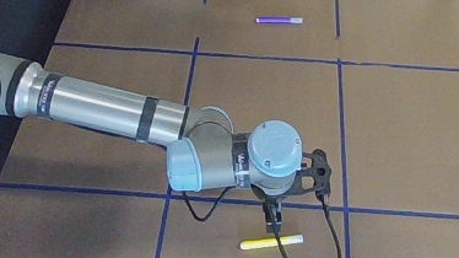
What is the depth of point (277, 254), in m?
0.952
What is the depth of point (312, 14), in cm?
134.0
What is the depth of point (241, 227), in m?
0.981
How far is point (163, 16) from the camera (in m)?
1.334
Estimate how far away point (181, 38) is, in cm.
128.4
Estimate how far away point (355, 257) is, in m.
0.950
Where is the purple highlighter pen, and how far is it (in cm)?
(259, 20), 131.9 cm
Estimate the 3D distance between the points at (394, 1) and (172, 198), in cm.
85.7
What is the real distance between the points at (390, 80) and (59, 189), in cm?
86.1
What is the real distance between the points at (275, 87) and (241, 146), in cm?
55.6
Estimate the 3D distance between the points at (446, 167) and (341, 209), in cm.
27.5
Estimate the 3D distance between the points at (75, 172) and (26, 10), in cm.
52.0
